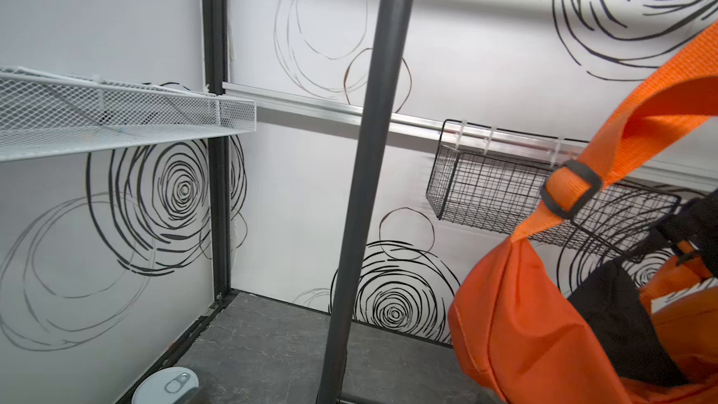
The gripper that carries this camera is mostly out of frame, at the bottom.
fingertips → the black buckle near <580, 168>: 7.8 in.
